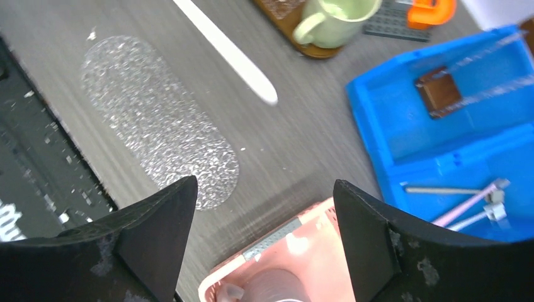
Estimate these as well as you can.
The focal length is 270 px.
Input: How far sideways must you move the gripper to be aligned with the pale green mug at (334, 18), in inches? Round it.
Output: 3 inches right
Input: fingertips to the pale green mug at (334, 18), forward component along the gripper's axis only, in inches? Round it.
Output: 10 inches
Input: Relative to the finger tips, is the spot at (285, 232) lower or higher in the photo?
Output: lower
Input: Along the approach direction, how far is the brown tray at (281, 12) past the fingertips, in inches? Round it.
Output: 14 inches
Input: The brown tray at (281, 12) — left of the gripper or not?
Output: no
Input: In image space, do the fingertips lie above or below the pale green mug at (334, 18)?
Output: below
